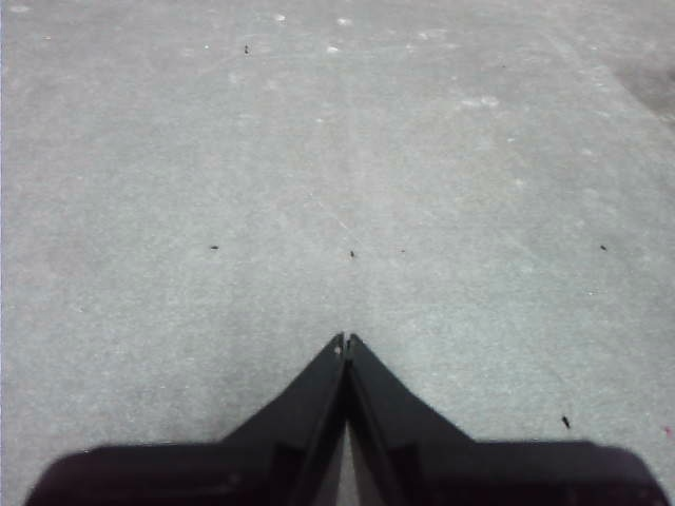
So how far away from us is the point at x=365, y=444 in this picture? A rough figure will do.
9 centimetres.
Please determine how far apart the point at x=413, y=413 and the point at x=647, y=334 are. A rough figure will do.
20 centimetres.
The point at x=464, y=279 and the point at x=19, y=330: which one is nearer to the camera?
The point at x=19, y=330.
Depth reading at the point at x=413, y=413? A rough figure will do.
9 centimetres.
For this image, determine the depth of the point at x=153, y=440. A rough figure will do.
18 centimetres.
